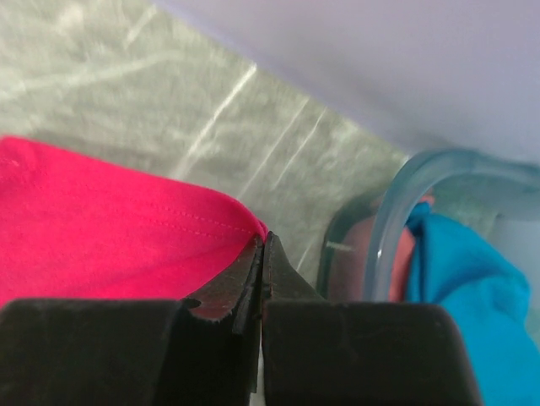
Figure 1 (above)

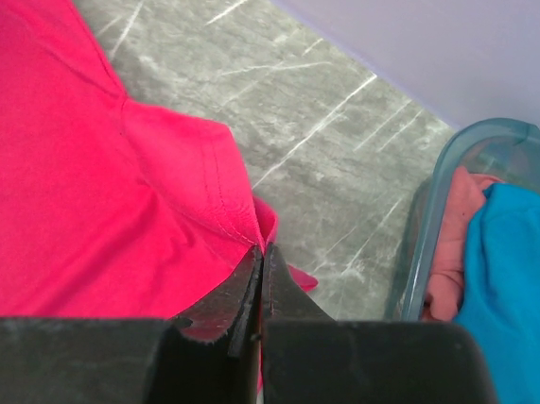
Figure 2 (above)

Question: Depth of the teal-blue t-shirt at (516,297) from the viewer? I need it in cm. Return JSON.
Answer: {"value_cm": 26.2}

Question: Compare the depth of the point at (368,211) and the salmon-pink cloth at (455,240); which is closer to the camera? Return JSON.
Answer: {"value": "salmon-pink cloth at (455,240)"}

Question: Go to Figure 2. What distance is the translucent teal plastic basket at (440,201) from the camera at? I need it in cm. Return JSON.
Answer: {"value_cm": 29.0}

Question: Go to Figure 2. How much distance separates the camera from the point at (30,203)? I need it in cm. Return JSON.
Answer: {"value_cm": 30.3}

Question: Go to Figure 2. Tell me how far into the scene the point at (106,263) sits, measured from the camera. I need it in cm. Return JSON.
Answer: {"value_cm": 30.8}

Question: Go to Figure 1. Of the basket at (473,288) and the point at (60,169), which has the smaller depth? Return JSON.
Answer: {"value": "point at (60,169)"}

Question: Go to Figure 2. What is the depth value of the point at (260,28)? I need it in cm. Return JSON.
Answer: {"value_cm": 37.8}

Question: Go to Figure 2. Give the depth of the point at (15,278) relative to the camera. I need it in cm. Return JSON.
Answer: {"value_cm": 29.5}

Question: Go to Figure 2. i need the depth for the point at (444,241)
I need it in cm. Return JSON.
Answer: {"value_cm": 30.3}

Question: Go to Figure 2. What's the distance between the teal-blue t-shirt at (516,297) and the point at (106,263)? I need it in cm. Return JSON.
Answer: {"value_cm": 31.7}

